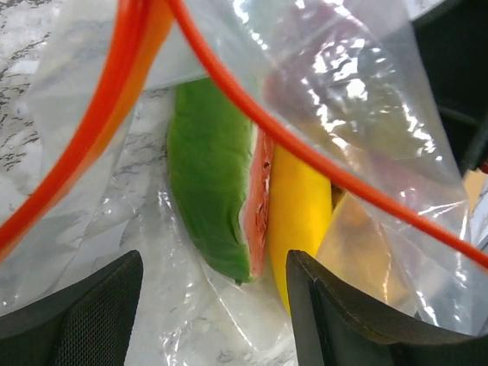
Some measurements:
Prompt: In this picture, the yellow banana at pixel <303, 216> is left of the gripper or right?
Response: right

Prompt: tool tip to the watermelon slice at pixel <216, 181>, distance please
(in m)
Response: 0.033m

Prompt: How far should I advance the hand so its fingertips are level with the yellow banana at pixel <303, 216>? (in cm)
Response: 4.5cm

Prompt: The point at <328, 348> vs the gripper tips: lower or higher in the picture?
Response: lower

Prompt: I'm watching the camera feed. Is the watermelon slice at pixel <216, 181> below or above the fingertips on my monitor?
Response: above

